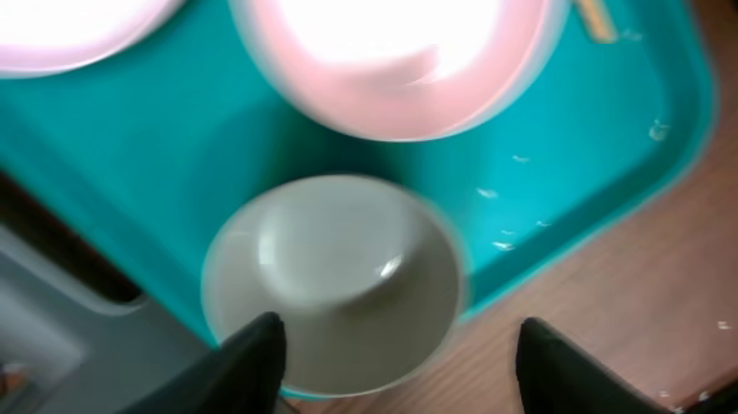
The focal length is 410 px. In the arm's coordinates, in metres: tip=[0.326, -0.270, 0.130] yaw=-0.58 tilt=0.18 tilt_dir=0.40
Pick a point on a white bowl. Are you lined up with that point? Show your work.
White bowl: pixel (332, 282)
Where the gripper would land: (377, 183)
Gap right in the picture: about -0.026 m
Gap up in the picture: about -0.062 m
Picture right, in the arm's axes = (cos(yaw), sin(yaw)) = (cos(-0.58), sin(-0.58)) = (0.836, -0.548)
Picture up, in the arm's axes = (-sin(yaw), cos(yaw)) = (0.548, 0.836)
Move = gap right * picture right + gap up * picture up = -0.026 * (0.836, -0.548) + (-0.062) * (0.548, 0.836) = (-0.056, -0.038) m
Target = tip + move = (0.326, -0.270) + (-0.056, -0.038) = (0.270, -0.308) m
Length of the move = sqrt((-0.056)^2 + (-0.038)^2) = 0.068 m
Lined up (within 0.02 m)? 0.068 >= 0.02, so no
